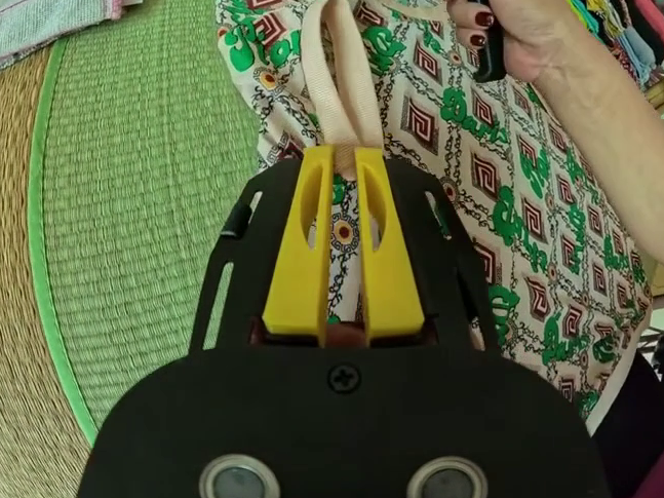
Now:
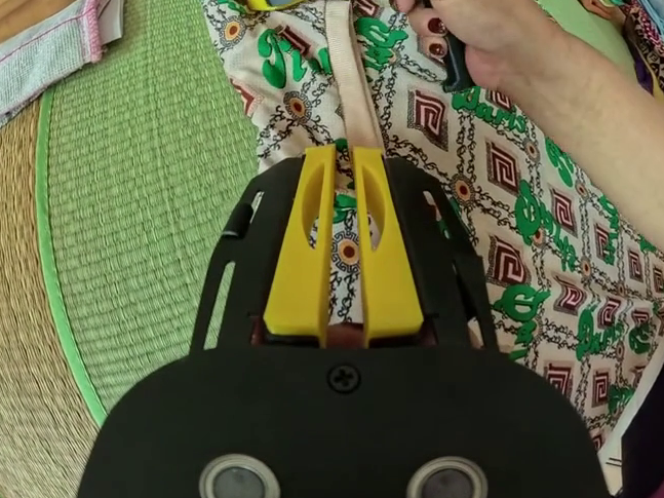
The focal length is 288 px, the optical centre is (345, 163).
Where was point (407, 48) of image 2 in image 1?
[406, 57]
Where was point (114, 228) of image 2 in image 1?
[111, 174]
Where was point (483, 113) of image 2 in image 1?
[469, 125]
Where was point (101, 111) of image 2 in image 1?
[112, 66]
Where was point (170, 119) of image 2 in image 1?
[181, 82]
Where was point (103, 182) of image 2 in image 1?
[106, 130]
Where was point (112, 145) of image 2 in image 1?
[120, 97]
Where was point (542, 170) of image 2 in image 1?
[516, 181]
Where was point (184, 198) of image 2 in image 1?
[185, 154]
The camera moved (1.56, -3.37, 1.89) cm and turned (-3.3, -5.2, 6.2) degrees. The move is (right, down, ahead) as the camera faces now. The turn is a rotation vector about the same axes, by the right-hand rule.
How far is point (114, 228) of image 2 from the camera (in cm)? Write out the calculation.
Same point in image 1: (111, 174)
Lens distortion: too large to triangulate
Depth by eye ≈ 17.7 cm
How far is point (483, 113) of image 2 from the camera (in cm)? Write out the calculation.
Same point in image 1: (469, 125)
Lens distortion: too large to triangulate
Depth by eye ≈ 29.6 cm
